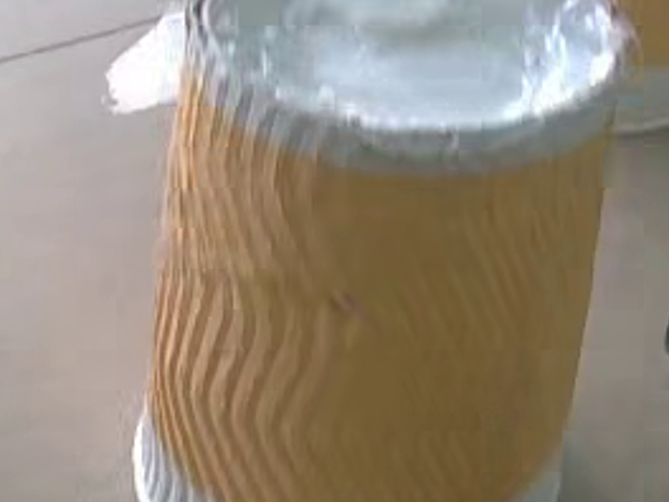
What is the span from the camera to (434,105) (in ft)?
0.391

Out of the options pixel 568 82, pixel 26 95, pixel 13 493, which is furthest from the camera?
pixel 26 95

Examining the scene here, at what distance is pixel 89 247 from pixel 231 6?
0.087m

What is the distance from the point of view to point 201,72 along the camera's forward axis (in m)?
0.121

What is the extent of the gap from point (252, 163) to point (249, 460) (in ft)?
0.141

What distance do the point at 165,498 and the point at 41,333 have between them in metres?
0.050

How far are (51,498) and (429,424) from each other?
0.212 ft

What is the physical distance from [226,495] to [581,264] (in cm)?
5.9

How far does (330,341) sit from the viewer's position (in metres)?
0.125

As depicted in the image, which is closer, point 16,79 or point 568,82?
point 568,82

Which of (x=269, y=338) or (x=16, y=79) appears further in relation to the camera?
(x=16, y=79)

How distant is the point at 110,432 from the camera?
0.166 meters

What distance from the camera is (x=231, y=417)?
0.135 metres

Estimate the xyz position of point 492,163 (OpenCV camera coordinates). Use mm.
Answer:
(18, -10, 116)

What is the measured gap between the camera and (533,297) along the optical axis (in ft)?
0.427

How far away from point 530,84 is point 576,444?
7.4cm

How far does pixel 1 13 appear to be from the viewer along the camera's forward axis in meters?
0.275

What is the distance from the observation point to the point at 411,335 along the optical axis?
12.5 cm

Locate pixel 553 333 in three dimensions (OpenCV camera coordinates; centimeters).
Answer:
(2.9, 1.1, 13.8)

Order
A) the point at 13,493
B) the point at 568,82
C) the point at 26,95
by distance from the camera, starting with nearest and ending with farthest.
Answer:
1. the point at 568,82
2. the point at 13,493
3. the point at 26,95

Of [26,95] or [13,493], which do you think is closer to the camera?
[13,493]

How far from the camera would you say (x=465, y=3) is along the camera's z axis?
5.41 inches

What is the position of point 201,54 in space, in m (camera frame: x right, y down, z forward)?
(-0.016, -0.024, 0.122)
